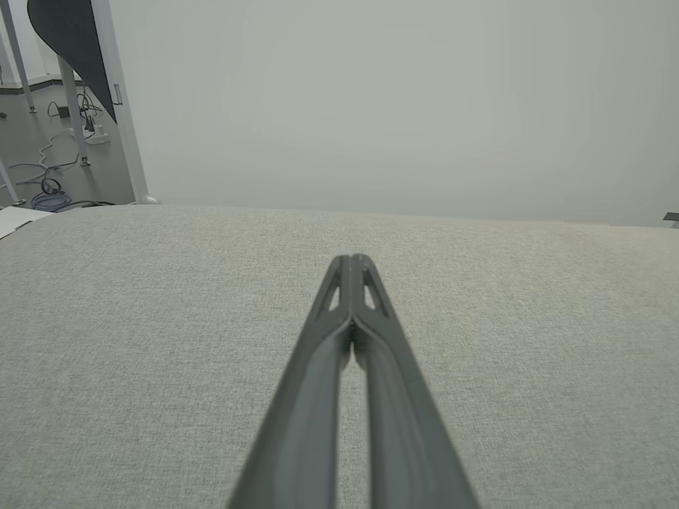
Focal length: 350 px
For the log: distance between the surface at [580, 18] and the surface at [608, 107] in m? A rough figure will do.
0.18
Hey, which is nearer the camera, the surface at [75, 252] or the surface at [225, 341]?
surface at [225, 341]
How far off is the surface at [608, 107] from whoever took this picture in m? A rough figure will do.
0.62
